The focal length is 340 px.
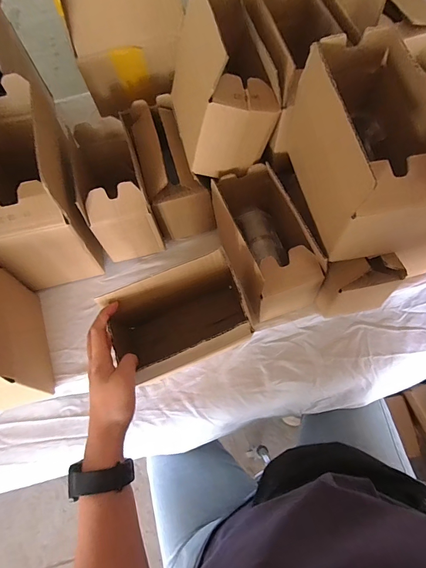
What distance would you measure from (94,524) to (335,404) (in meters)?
0.41

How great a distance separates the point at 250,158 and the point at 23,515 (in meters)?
1.21

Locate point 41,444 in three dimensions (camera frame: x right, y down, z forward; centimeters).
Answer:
(-25.7, 24.2, 50.9)

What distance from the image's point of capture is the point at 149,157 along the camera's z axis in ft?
1.79

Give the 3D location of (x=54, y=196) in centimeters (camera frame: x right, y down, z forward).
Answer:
(-19.9, -11.0, 42.5)

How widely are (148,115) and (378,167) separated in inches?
15.80

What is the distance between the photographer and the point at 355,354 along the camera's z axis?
527mm

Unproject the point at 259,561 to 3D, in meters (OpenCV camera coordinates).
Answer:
(0.035, 0.213, 0.260)

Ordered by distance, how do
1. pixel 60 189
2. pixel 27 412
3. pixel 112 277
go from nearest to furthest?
pixel 60 189 → pixel 27 412 → pixel 112 277

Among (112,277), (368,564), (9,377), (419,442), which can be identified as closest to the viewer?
(368,564)

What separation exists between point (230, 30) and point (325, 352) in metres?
0.50

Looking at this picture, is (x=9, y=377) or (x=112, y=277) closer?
(x=9, y=377)

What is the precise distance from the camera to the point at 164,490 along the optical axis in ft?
1.91

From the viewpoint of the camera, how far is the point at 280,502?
0.36 metres

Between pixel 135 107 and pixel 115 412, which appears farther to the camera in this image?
pixel 135 107

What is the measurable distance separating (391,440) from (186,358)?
1.369 ft

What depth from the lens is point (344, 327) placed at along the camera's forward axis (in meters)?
0.54

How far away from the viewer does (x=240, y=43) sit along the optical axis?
0.49m

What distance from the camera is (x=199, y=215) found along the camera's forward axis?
58.2cm

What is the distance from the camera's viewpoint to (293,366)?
529mm

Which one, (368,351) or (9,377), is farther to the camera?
(368,351)

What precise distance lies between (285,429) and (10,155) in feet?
3.30

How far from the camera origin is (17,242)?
48.2 cm
